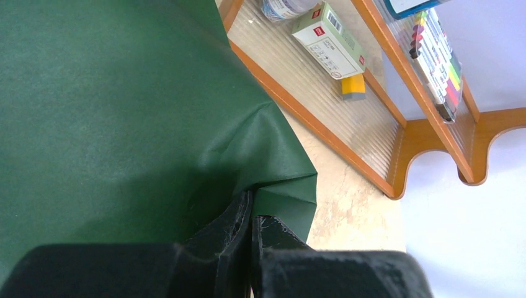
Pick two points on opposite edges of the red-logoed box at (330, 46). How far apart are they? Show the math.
Real size ≈ 5.8 cm
Opposite edges: (314, 58), (348, 33)
Apparent size = √((348 − 314)² + (58 − 33)²) = 42 px
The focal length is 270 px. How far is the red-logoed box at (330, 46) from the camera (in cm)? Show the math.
Distance = focal length × real size ÷ apparent size = 270 × 5.8 ÷ 42 = 37.3 cm
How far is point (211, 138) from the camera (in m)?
0.144
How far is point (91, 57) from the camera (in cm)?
12.6
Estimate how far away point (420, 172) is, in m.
0.624
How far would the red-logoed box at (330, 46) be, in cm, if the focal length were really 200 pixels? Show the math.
Distance = focal length × real size ÷ apparent size = 200 × 5.8 ÷ 42 = 27.6 cm
